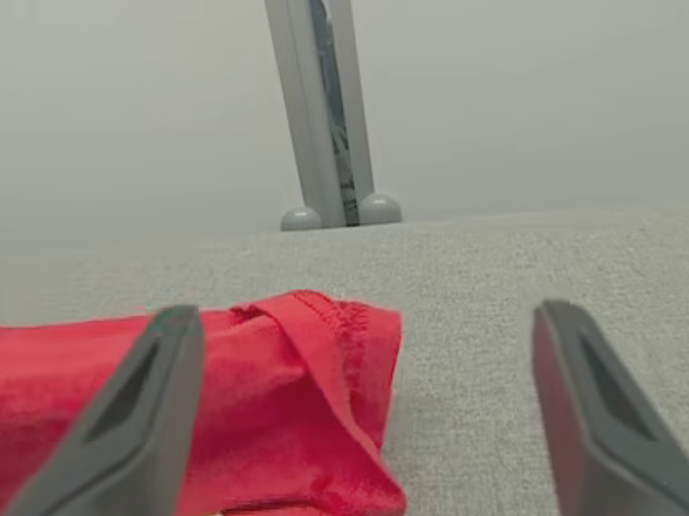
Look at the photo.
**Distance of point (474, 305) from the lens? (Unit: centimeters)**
Its depth is about 36 centimeters.

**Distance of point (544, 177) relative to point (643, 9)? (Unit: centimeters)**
About 17 centimeters, straight-line.

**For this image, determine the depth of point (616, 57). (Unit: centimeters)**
Roughly 68 centimeters.

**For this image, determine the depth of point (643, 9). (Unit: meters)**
Roughly 0.66 meters from the viewpoint.

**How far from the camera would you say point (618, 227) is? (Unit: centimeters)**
Roughly 42 centimeters.

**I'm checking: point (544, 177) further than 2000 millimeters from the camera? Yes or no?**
no

